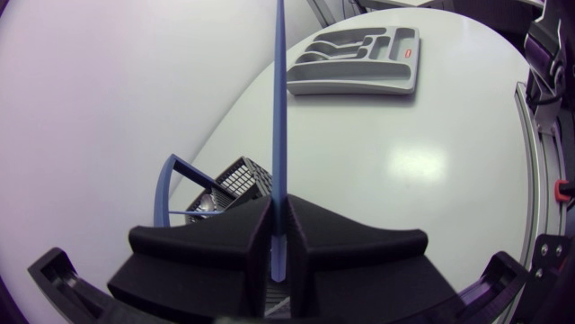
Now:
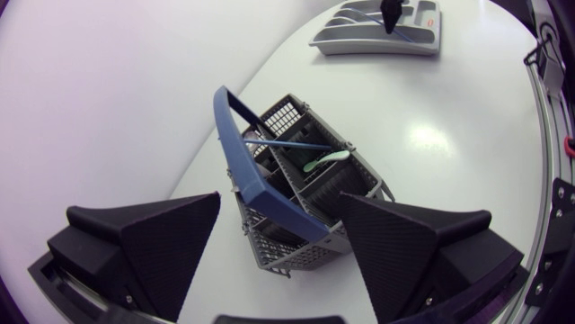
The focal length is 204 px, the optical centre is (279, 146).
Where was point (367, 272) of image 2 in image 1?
on the gripper
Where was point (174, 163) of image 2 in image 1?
[150, 205]
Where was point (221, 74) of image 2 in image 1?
[193, 114]
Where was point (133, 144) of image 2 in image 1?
[109, 186]
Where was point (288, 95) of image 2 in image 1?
[241, 159]
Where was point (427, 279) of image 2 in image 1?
on the gripper
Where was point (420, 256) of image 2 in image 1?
on the gripper
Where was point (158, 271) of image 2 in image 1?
on the gripper
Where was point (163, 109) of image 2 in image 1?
[136, 152]
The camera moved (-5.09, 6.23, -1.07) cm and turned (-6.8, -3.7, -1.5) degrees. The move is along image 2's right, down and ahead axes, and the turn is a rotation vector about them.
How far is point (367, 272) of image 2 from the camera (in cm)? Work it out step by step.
Match in image 1: it moves with the camera, so can't triangulate
Depth ~ 7.3 cm
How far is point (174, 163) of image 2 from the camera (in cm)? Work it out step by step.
Match in image 1: (150, 205)
Lens distortion: too large to triangulate
Depth ~ 65.1 cm
